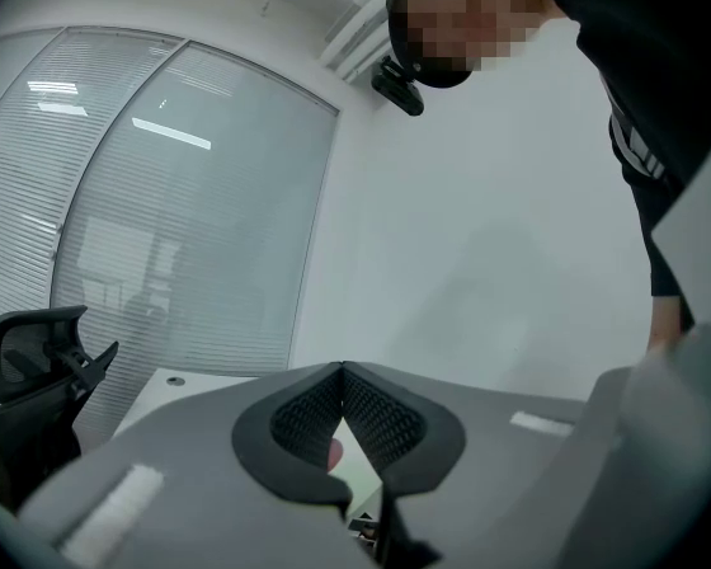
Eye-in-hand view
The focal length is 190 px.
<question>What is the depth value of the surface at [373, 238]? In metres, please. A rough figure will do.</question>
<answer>1.01 meters from the camera.</answer>
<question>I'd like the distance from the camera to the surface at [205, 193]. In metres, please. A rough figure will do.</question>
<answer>It's about 0.62 meters away.</answer>
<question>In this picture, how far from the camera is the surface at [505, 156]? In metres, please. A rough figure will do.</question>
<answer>About 0.53 meters from the camera.</answer>
